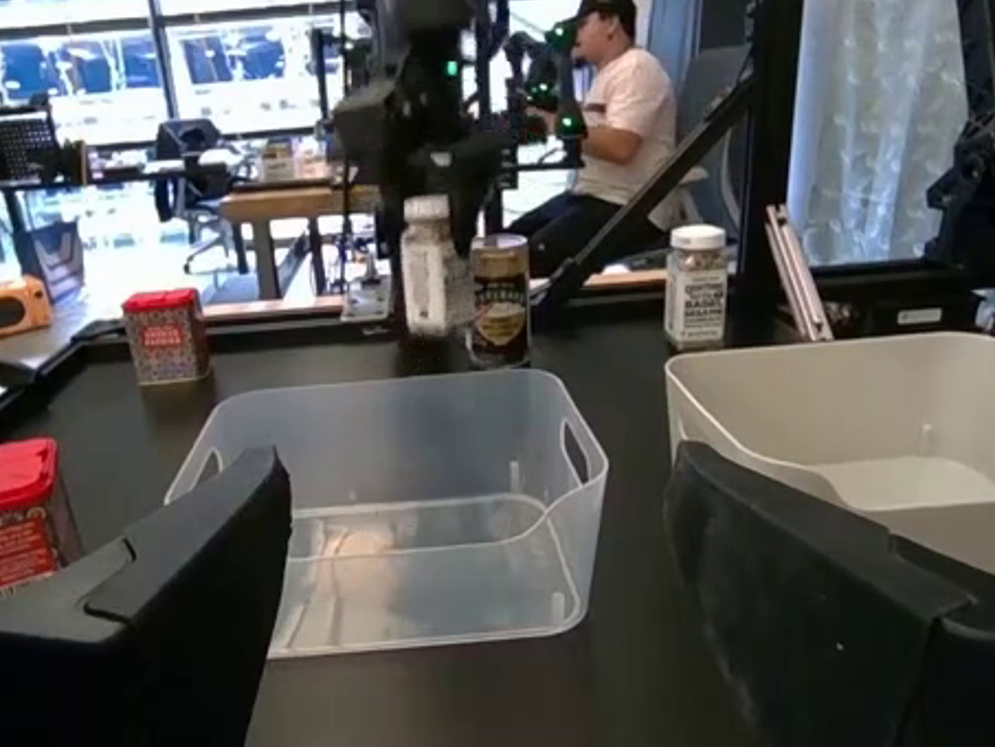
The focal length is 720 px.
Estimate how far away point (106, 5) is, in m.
3.284
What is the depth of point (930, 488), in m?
0.423
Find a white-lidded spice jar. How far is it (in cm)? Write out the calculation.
Position in the image: (695, 306)
Edges: (666, 287), (725, 287)
Apparent size = 725 − 666 = 59 px
True size ≈ 5.3 cm
Depth = focal length × true size / apparent size = 720 × 5.3 / 59 = 64.7 cm
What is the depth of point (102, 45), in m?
3.337
